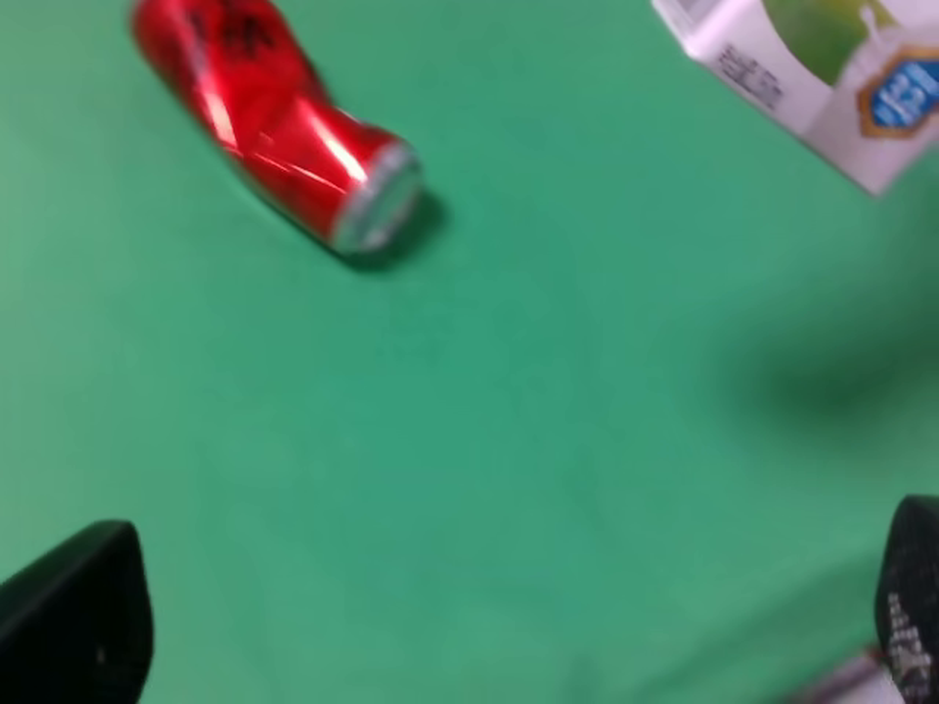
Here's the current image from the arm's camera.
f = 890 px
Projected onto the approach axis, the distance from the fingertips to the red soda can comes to 26 centimetres.
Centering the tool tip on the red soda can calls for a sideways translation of 8 centimetres to the left.
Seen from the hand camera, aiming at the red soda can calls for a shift up.
